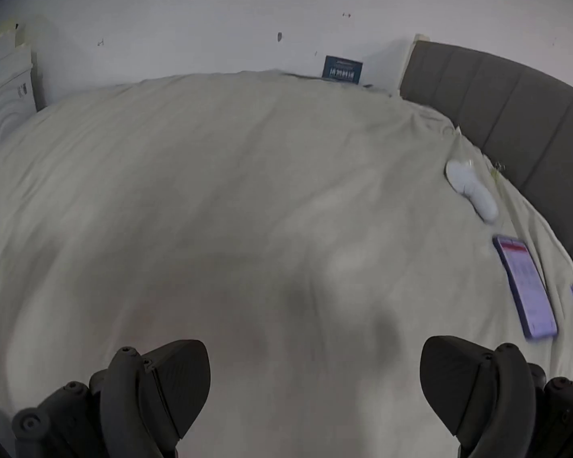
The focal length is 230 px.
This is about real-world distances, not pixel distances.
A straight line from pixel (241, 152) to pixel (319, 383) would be 291 mm long.
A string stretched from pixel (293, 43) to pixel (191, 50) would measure 474 mm.
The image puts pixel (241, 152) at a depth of 310 mm.
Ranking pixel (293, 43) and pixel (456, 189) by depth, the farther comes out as pixel (293, 43).
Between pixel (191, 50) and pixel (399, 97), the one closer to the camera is pixel (399, 97).
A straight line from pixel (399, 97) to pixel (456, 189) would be 542 mm long.
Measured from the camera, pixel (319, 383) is 134 mm away.
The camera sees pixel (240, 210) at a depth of 237 mm.
